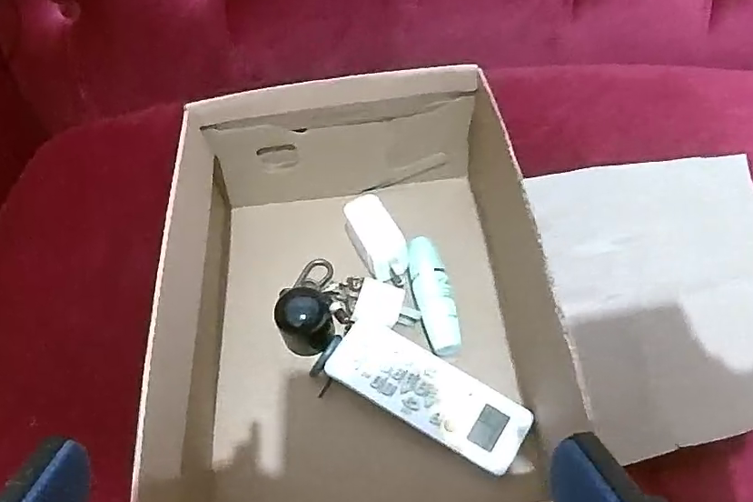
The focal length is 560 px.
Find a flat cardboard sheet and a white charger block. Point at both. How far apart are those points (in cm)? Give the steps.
Flat cardboard sheet: at (671, 286), depth ≈ 35.7 cm
White charger block: at (371, 232), depth ≈ 38.7 cm
Difference across the image ≈ 23.1 cm
Depth difference = 38.7 - 35.7 = 3.0 cm
Distance = sqrt(difference across the image^2 + depth difference^2) = sqrt(23.1^2 + 3.0^2) = 23.3 cm
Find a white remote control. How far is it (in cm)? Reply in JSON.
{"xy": [430, 399], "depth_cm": 33.2}
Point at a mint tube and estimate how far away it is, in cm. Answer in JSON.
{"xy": [435, 294], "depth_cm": 36.8}
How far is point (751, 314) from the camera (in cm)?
32.8
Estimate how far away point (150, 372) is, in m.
0.27
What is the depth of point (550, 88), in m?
0.50
